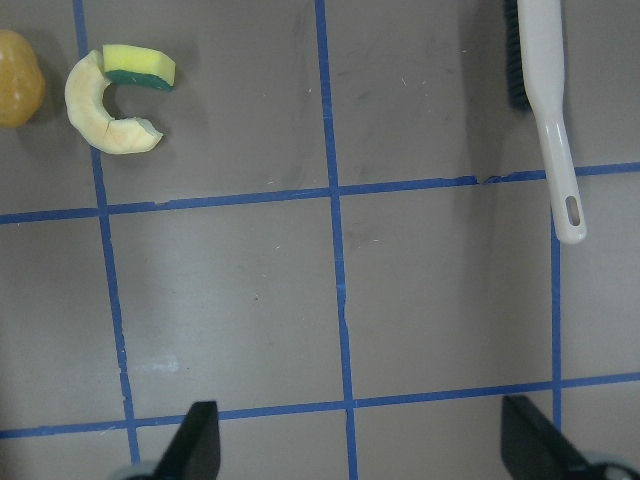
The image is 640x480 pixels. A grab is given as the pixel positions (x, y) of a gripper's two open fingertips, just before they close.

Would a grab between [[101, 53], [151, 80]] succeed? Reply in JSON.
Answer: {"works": false, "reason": "too_narrow"}

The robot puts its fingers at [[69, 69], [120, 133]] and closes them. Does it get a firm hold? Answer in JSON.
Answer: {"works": false, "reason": "finger_hits_object"}

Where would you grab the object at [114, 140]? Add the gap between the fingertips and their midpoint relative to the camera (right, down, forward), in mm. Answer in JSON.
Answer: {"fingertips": [[116, 31], [120, 103]], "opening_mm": 67, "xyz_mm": [-198, -170, 452]}

